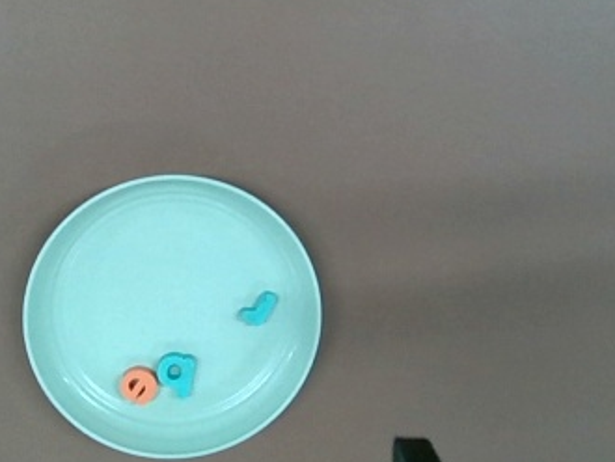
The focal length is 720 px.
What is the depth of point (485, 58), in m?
0.50
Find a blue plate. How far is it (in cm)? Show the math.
Location: (170, 263)
Edges: (25, 316), (319, 316)
Size in the image = 319 - 25 = 294 px
True size: about 19.9 cm
Distance = focal length * true size / size in the image = 720 * 19.9 / 294 = 48.7 cm
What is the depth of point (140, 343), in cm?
50.6
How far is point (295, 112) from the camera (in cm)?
49.1
